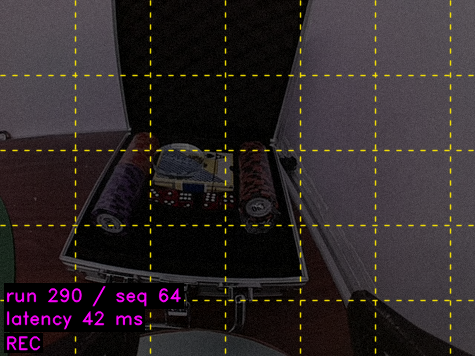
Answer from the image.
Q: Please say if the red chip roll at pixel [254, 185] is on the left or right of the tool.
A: Right
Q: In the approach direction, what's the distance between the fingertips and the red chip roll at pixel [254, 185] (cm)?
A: 16.6 centimetres
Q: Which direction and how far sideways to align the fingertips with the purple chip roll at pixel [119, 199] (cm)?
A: Left by 11.4 centimetres
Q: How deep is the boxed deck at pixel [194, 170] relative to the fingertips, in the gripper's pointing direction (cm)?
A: 19.6 centimetres
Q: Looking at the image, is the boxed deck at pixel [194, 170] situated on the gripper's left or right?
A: Left
